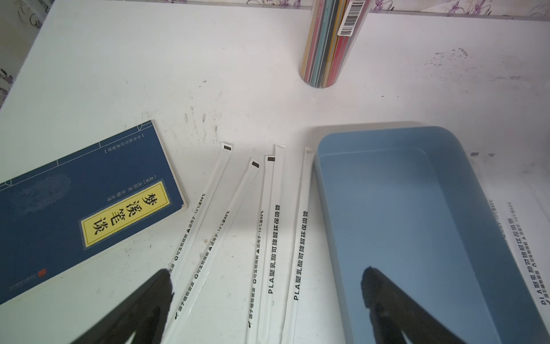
Check whether the yellow label sits less than 380 millimetres away from the jaw tips. yes
